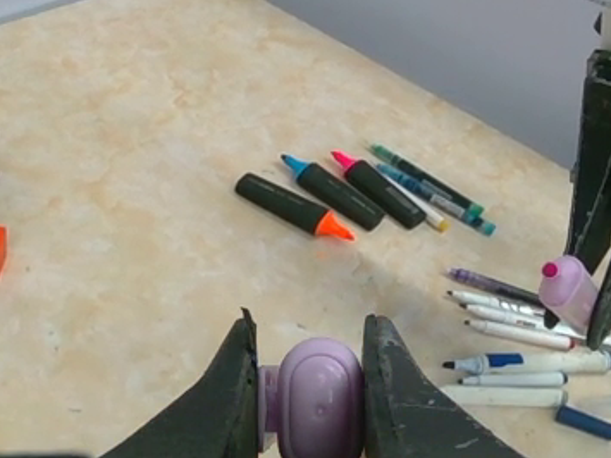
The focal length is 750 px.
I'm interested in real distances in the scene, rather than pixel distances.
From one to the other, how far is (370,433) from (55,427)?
0.336 metres

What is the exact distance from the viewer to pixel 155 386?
43.9cm

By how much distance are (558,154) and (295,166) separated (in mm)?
350

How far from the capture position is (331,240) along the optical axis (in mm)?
577

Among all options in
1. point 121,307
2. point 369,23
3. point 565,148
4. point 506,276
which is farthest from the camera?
point 369,23

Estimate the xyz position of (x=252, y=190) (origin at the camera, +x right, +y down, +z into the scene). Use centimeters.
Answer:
(-4.1, -3.0, 57.9)

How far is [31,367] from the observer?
427 millimetres

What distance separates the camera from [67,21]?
0.712m

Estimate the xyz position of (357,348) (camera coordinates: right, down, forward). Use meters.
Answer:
(0.035, 0.081, 0.500)

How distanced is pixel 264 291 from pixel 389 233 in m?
0.134

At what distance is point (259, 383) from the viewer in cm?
12.6

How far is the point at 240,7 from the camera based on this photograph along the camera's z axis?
0.825 meters

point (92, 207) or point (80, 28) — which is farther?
point (80, 28)

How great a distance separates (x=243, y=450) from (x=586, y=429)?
0.450 meters

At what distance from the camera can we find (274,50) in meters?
0.773

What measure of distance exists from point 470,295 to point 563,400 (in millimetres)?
101

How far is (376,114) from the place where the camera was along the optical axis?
731 mm

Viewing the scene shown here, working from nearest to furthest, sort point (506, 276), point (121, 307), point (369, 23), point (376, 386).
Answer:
point (376, 386) < point (121, 307) < point (506, 276) < point (369, 23)

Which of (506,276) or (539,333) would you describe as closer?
(539,333)

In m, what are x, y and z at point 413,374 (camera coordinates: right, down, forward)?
(0.016, 0.022, 0.110)

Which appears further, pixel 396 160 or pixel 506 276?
pixel 396 160

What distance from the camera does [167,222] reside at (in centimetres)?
54.3

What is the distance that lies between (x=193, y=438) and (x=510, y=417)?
44.0cm
